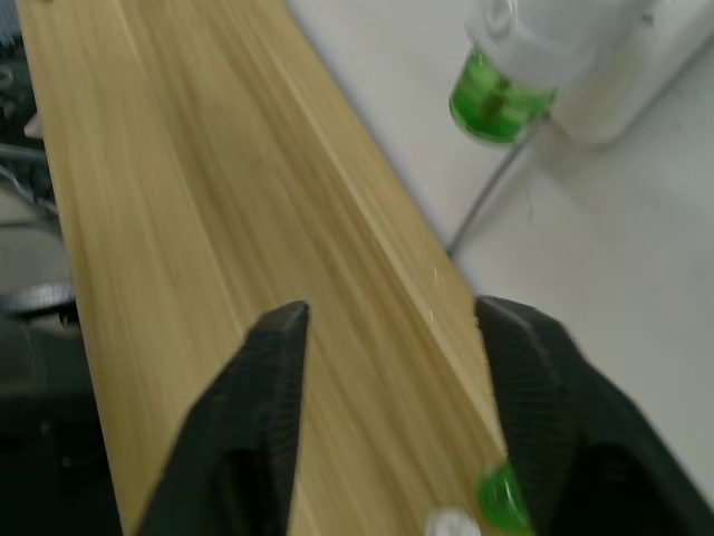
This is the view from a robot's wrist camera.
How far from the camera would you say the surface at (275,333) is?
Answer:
Roughly 7.9 centimetres.
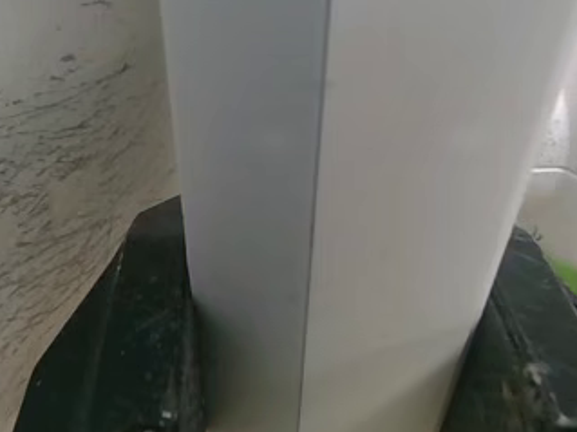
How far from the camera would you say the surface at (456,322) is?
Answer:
Roughly 6.7 centimetres.
